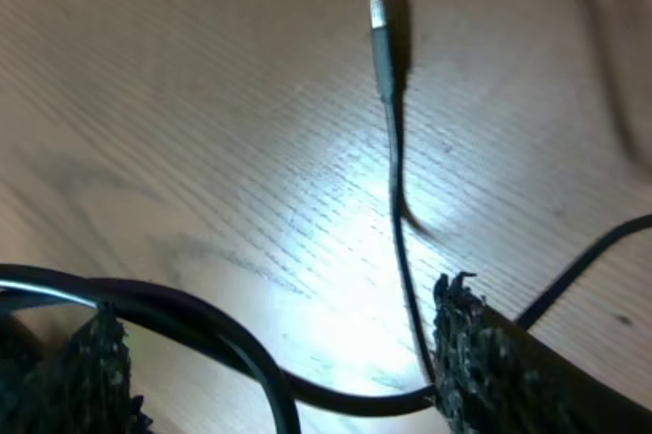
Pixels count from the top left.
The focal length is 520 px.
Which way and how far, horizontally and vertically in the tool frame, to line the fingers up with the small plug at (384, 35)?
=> 0.049 m right / 0.029 m up
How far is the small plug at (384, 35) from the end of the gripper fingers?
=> Around 0.156 m
